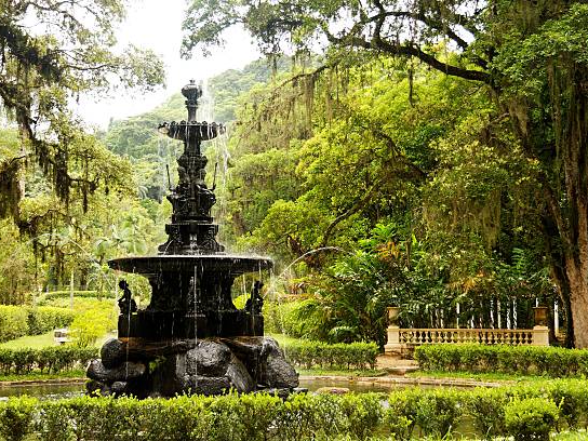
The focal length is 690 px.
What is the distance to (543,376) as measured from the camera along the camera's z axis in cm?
1592

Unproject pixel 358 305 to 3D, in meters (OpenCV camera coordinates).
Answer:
(2.20, 2.90, 23.58)

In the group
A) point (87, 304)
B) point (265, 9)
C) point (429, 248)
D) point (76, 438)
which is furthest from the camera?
point (87, 304)

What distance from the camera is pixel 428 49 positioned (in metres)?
17.9

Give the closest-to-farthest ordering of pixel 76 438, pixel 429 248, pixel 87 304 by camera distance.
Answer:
pixel 76 438, pixel 429 248, pixel 87 304

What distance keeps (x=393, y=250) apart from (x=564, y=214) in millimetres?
5683

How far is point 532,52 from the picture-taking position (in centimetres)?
1337

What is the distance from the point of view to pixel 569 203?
56.6 feet

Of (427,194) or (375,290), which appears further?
(375,290)

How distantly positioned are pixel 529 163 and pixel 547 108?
10.1ft

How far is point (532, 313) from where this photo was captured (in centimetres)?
2426

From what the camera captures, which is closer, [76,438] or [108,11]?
[76,438]

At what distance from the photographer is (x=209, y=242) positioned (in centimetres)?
1173

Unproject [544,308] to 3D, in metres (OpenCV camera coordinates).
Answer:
(7.64, 2.69, 21.02)

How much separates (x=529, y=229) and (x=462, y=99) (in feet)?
14.3

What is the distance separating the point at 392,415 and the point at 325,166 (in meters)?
16.0

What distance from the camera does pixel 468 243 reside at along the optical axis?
18.9 meters

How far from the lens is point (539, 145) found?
1858cm

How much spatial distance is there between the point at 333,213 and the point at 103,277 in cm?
2266

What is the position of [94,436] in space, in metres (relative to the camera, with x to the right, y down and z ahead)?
(-2.17, 2.34, 7.55)

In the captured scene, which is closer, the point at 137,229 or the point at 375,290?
the point at 375,290

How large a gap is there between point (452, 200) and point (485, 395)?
9.69 m

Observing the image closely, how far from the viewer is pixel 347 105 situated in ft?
70.0
